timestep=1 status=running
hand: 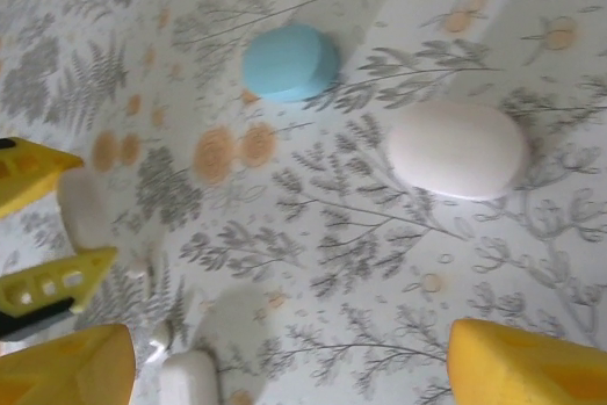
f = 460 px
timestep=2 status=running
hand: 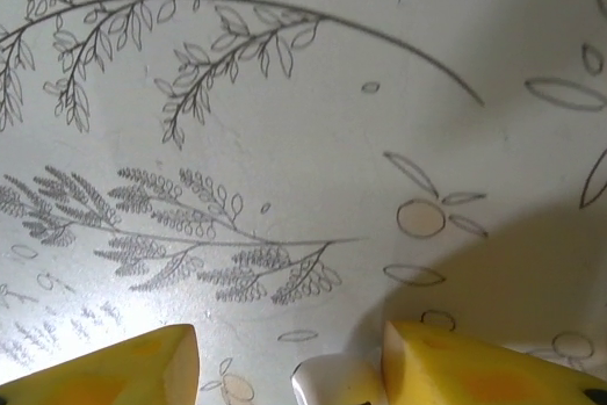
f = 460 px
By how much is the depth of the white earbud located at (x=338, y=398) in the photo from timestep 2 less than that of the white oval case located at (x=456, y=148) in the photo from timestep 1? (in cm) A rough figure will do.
10

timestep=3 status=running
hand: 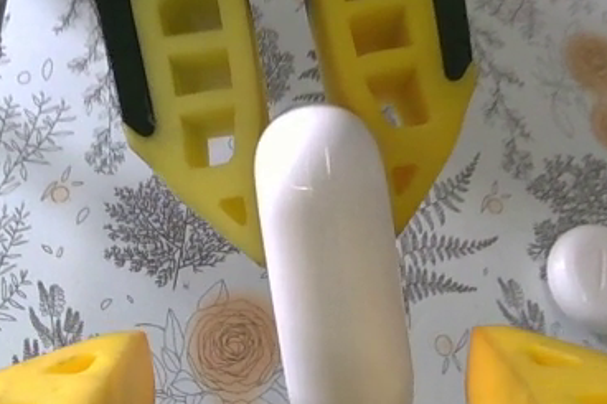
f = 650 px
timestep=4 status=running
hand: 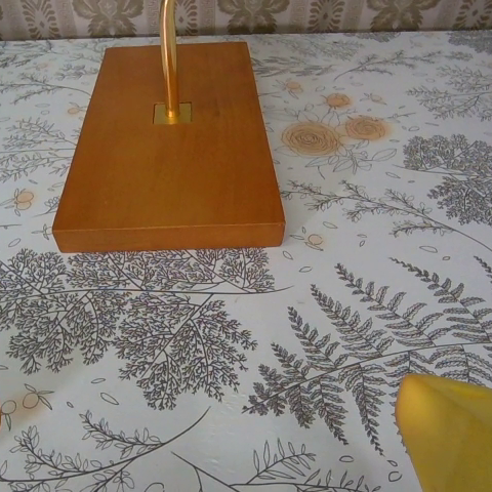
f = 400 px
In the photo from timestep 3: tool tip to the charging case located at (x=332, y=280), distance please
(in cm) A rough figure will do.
1

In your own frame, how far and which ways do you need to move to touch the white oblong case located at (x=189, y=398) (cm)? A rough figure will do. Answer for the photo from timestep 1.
left 6, then down 17, then forward 12

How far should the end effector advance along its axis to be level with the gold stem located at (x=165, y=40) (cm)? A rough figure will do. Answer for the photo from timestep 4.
19

